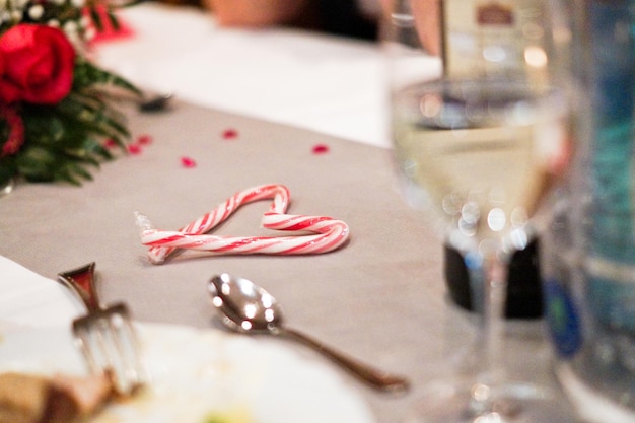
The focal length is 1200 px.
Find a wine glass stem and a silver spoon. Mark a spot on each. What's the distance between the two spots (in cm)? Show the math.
Wine glass stem: at (489, 311), depth ~ 52.2 cm
Silver spoon: at (269, 322), depth ~ 59.9 cm
Gap in the image plane ~ 10.0 cm
Depth gap = 59.9 - 52.2 = 7.7 cm
Total distance = sqrt(gap in the image plane**2 + depth gap**2) = sqrt(10.0**2 + 7.7**2) = 12.6 cm
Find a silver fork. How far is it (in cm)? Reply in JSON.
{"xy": [106, 333], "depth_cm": 57.4}
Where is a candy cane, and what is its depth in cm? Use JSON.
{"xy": [244, 245], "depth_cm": 69.5}
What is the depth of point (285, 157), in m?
0.894
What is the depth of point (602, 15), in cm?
53.0
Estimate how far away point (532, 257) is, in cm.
58.4
